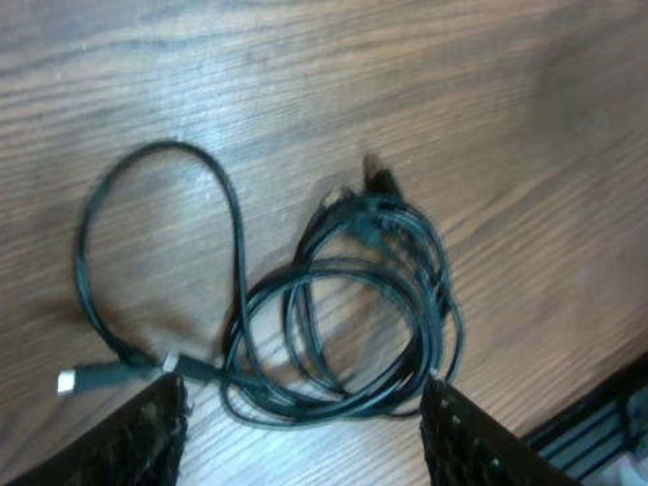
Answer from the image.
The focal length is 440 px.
the spot at column 578, row 354 camera distance: 0.381 meters
camera-to-spot at column 371, row 95 distance: 0.275 meters
closer one (the spot at column 331, row 105, the spot at column 552, row 128): the spot at column 331, row 105
measured depth of the spot at column 416, row 92: 0.287 meters
line length the spot at column 331, row 105 to the spot at column 371, row 95: 0.029 meters
